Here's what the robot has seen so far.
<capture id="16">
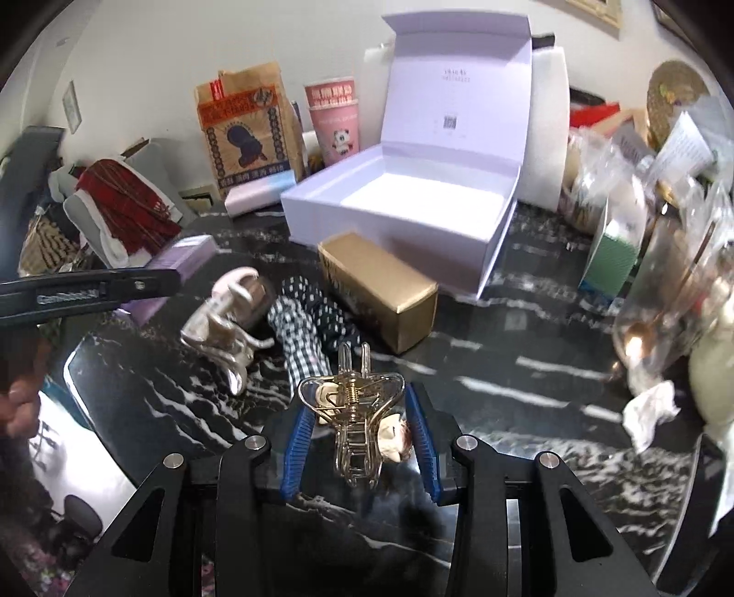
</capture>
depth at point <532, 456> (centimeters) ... 13.6
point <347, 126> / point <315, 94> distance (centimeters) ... 7.8
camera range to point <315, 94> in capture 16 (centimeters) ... 34.8
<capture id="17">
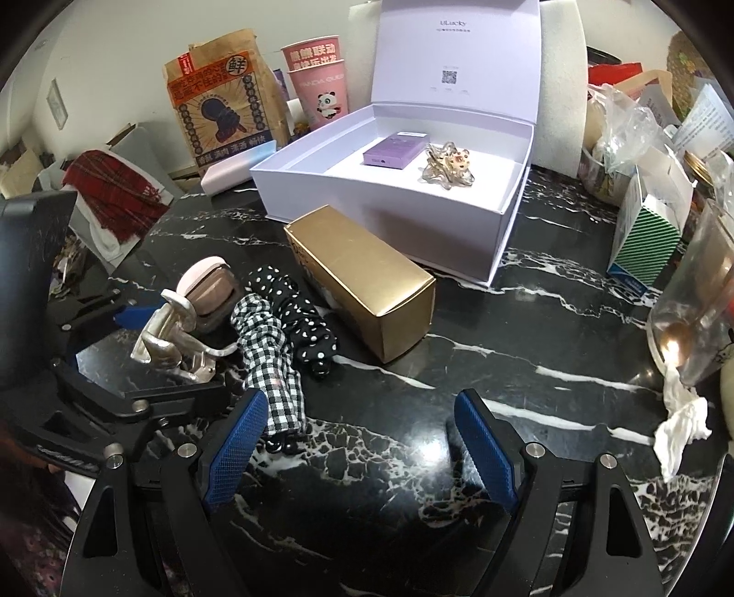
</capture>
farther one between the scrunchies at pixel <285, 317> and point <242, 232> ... point <242, 232>
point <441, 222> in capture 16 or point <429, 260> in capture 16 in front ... point <429, 260> in capture 16
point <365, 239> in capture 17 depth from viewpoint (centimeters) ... 15.5
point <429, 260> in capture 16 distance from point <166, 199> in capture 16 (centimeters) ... 104.3
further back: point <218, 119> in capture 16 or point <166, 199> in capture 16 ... point <166, 199> in capture 16
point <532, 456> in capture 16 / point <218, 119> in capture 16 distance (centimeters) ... 58.6
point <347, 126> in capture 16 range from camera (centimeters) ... 39.6
